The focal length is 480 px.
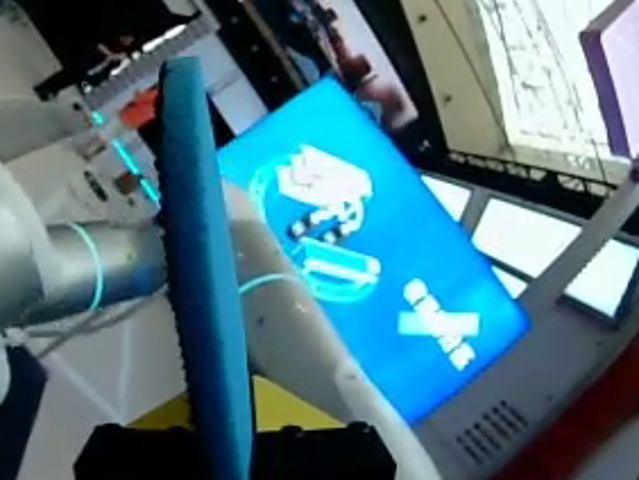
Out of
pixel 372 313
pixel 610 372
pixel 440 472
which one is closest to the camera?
pixel 372 313

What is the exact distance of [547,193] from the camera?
4863mm

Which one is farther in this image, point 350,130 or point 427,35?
point 427,35

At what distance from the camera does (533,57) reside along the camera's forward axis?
5673 millimetres

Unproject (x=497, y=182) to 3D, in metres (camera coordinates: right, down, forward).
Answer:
(2.256, -0.677, 5.727)

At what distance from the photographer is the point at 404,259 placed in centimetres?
142.9

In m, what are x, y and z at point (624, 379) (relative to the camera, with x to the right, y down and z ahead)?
(1.629, 0.757, 2.088)

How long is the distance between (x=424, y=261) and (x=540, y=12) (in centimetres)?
568.4

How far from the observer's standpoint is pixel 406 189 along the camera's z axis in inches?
57.87

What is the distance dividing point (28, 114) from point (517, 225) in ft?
16.359

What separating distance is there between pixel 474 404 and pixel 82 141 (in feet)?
19.197

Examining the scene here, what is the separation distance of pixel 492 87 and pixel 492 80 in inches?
4.15

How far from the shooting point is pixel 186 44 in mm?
7228

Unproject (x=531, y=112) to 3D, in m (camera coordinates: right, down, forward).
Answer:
(2.976, -1.667, 6.005)

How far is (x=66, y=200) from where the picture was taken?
13.858 ft

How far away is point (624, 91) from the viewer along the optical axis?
1679 millimetres

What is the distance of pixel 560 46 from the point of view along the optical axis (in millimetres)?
5354

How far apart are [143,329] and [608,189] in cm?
471.9

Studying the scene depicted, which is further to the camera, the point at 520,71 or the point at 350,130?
the point at 520,71

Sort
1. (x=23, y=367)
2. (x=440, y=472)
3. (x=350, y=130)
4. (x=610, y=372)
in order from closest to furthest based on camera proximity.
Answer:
(x=23, y=367), (x=350, y=130), (x=610, y=372), (x=440, y=472)

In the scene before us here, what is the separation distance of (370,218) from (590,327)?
192.4 cm

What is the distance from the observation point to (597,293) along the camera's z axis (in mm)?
2548

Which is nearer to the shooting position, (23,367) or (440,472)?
(23,367)
